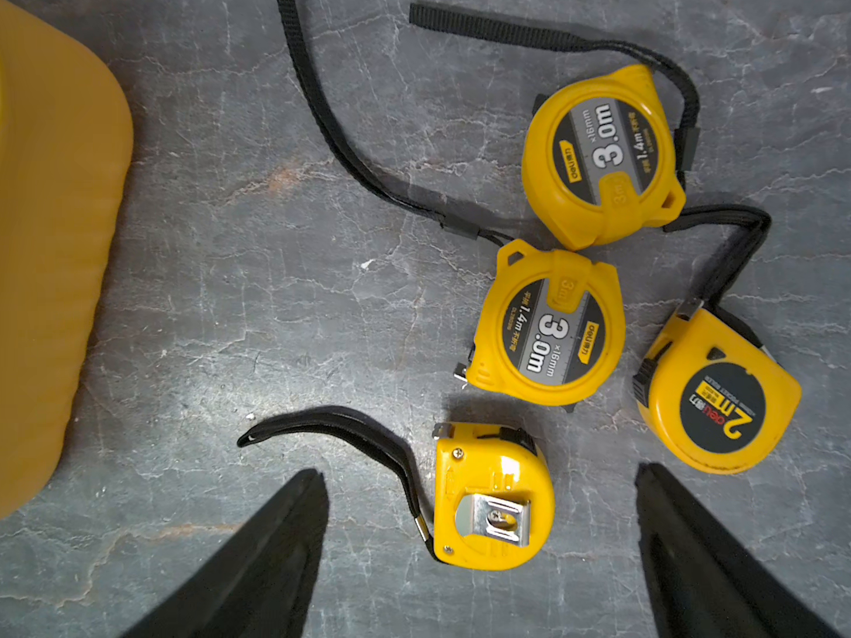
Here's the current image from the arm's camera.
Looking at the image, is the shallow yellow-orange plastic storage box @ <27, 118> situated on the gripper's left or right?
Left.
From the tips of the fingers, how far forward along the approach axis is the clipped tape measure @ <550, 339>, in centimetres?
~6.8 cm.
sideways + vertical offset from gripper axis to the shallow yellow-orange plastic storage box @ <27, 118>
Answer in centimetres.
16.4 cm to the left, then 7.2 cm up.
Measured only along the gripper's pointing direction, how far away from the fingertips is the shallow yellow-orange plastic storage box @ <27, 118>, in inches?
~3.4 in.
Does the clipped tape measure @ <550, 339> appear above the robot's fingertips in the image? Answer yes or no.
Yes.
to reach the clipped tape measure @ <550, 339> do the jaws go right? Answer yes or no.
Yes.
